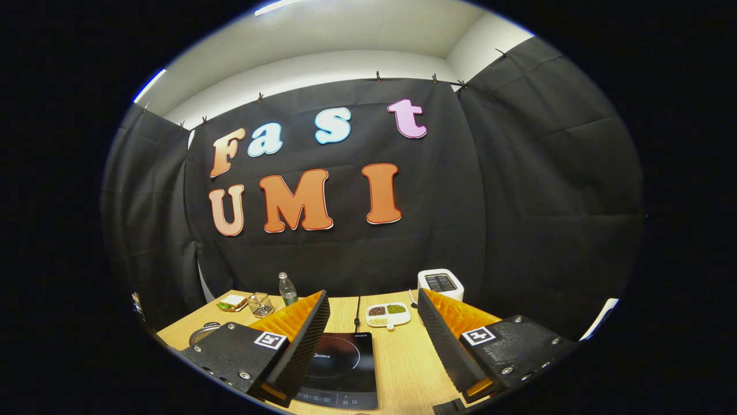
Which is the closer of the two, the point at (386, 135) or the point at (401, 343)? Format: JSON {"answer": "point at (401, 343)"}
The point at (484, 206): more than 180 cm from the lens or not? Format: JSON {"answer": false}
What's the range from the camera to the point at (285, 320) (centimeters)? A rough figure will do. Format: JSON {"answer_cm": 9}
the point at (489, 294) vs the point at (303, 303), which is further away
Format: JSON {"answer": "point at (489, 294)"}
